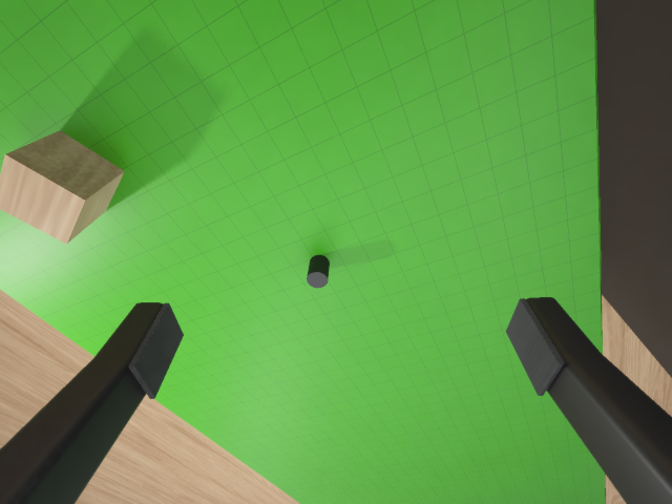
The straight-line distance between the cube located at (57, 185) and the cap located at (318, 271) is eighteen centimetres.
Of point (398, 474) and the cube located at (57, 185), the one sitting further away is point (398, 474).
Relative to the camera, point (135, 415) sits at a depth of one hundred seventy-two centimetres.
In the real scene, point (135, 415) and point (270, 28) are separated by two hundred six centimetres, point to point.
